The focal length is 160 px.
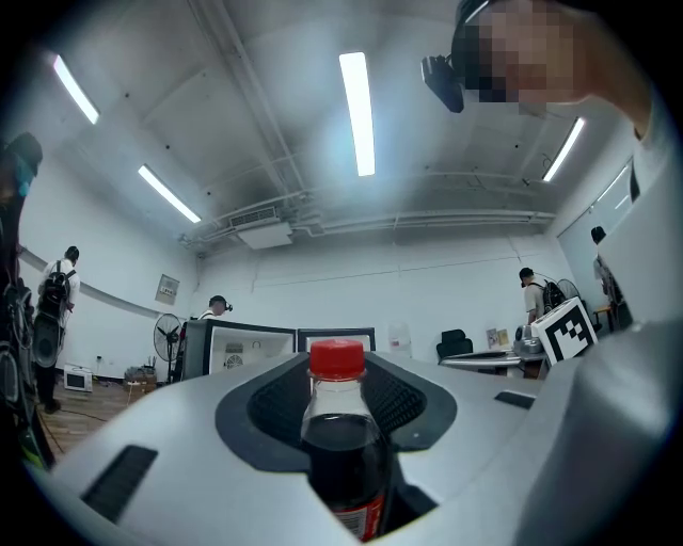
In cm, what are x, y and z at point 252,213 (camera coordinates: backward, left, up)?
(-228.6, 140.8, 93.7)

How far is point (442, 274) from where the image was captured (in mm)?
2408

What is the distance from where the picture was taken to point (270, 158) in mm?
1831

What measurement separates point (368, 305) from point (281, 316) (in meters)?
1.474

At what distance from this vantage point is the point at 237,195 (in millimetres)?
2438

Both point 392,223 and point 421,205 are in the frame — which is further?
point 421,205

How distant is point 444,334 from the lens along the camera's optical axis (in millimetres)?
1964

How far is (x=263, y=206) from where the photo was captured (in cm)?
253.5

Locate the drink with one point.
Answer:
(344,438)

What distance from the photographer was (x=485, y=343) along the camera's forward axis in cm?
186.9

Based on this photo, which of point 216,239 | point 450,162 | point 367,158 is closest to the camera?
point 367,158

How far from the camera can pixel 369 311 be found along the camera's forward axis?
94.29 inches

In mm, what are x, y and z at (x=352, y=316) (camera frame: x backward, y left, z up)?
(-2414, -178, -671)

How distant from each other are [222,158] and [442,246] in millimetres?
3870

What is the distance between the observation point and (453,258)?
247.7 centimetres

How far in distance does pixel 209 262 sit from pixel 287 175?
3.001 meters

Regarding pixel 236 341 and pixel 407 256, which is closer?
pixel 236 341

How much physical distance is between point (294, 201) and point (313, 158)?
77.8 centimetres
